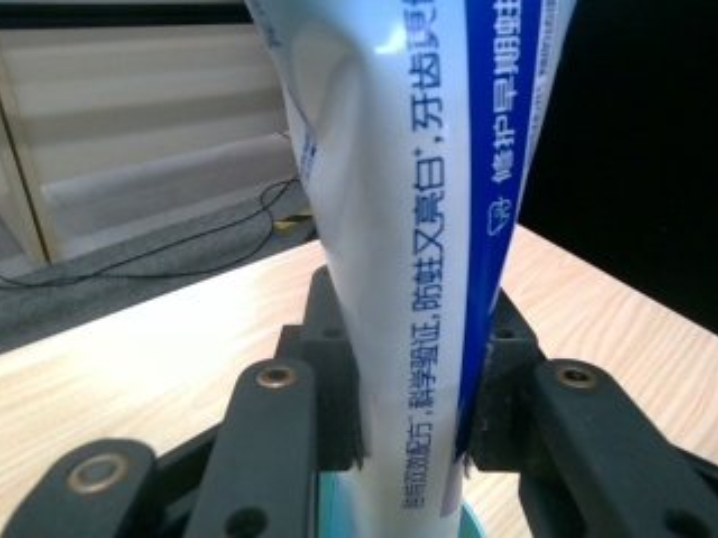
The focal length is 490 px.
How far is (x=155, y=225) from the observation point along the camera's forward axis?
1.640 m

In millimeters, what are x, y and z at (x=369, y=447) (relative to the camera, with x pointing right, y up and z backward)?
(2, -31, -84)

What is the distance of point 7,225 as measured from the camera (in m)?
1.392

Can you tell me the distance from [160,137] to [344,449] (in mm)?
1524

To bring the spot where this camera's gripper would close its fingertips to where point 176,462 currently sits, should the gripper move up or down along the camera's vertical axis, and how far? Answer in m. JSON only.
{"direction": "down", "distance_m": 0.019}

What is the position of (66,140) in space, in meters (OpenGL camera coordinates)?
(-0.753, 0.332, -1.234)

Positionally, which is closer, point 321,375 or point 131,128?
point 321,375

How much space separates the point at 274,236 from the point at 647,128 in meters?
1.222

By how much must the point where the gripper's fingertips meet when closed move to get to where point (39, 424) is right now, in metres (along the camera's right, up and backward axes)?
(-0.199, -0.086, -0.173)

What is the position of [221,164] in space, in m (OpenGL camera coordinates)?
(-0.567, 0.428, -1.989)

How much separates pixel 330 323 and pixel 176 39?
145.0 centimetres

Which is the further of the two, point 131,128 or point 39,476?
point 131,128

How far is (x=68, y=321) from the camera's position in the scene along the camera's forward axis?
1.241 metres

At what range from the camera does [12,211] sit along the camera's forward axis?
4.291ft

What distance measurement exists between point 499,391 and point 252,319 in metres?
0.322

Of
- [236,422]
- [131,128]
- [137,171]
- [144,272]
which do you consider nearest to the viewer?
[236,422]

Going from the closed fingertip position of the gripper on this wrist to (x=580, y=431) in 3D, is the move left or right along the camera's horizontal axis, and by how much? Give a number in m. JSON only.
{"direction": "right", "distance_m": 0.020}

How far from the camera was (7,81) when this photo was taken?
107.4 centimetres

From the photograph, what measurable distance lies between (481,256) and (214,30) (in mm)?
1518

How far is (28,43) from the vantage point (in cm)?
106.3

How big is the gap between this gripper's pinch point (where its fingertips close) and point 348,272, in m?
0.045

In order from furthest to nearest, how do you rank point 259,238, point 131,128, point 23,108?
point 259,238
point 131,128
point 23,108

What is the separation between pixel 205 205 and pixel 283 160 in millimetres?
474

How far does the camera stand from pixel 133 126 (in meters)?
1.346

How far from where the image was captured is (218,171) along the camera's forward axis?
1948mm

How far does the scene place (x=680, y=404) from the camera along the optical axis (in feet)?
1.233

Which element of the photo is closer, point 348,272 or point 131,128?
point 348,272
